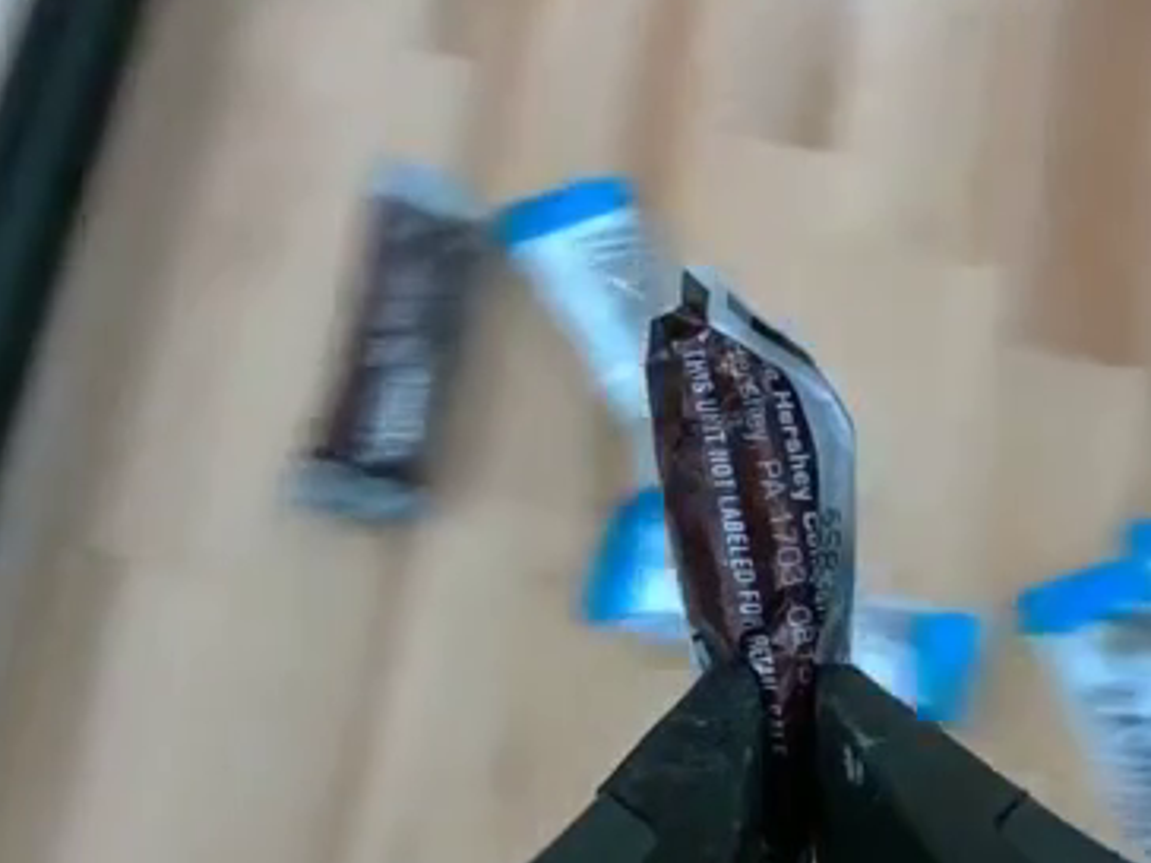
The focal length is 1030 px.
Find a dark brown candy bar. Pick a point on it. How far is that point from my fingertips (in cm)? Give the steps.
Where the fingertips would meet: at (791, 718), depth: about 11.0 cm
Dark brown candy bar: at (362, 482), depth: about 23.5 cm
Ahead = object depth - fingertip depth = 23.5 - 11.0 = 12.5 cm
Right of the fingertips: about -8.7 cm
Down from the fingertips: about -3.2 cm
Total distance = sqrt(ahead^2 + right^2 + down^2) = sqrt(12.5^2 + (-8.7)^2 + (-3.2)^2) = 15.6 cm
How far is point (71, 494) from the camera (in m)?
0.235
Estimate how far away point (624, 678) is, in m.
0.244
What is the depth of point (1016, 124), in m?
0.287
